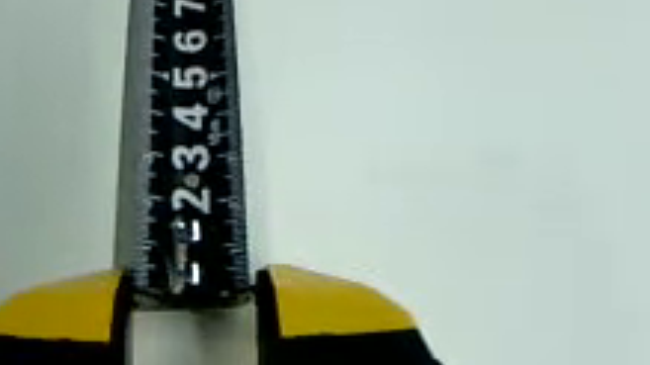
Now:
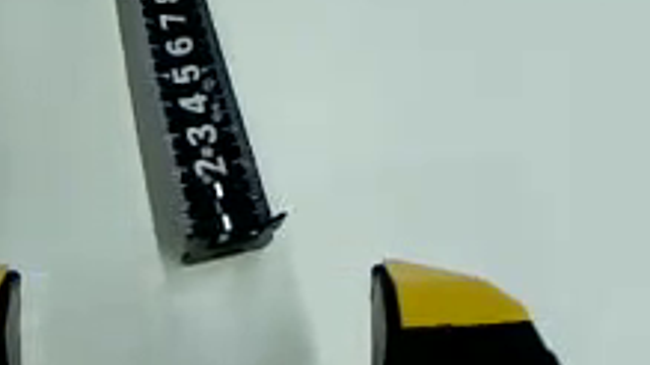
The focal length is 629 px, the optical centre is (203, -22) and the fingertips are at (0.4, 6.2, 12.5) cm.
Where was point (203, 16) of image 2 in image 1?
[225, 5]
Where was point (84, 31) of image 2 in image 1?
out of view
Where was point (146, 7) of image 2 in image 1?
out of view
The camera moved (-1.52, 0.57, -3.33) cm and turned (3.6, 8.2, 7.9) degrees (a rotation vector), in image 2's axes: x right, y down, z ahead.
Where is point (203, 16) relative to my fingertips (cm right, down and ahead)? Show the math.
In image 1: (225, 5)
Lens distortion: small
Corrected for the turn = (225, 5) rotated by (-3.6, -8.2, -7.9) degrees = (141, 48)
Shift in x = 141 - 203 = -62 px
Pixels from centre = 141 - 203 = -62 px
Depth = (focal length · move right - pixels from centre · move ahead) / shift = (629 · (-1.52) - (-62) · (-3.33)) / (-62) = (-956.08 - 206.46) / (-62) = -1162.54 / (-62) = 18.8 cm
Right of the camera = (x - centre x) · depth / focal length = (203 - 203) · 18.8 / 629 = 0.0 cm
Down from the camera = (y - centre y) · depth / focal length = (16 - (-22)) · 18.8 / 629 = 1.1 cm
Offset = (right, down, depth) - fingertips = (0.0, 1.1, 18.8) - (0.4, 6.2, 12.5) = (-0.4, -5.1, 6.3) cm
Between the fingers? no
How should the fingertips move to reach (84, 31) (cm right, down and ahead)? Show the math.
In image 1: out of view, so can't triangulate
Depth ≈ 20.1 cm
Right of the camera = (x - centre x) · depth / focal length = (84 - 203) · 20.1 / 629 = -3.8 cm
Down from the camera = (y - centre y) · depth / focal length = (31 - (-22)) · 20.1 / 629 = 1.7 cm
Offset = (right, down, depth) - fingertips = (-3.8, 1.7, 20.1) - (0.4, 6.2, 12.5) = (-4.2, -4.5, 7.6) cm
Between the fingers? no
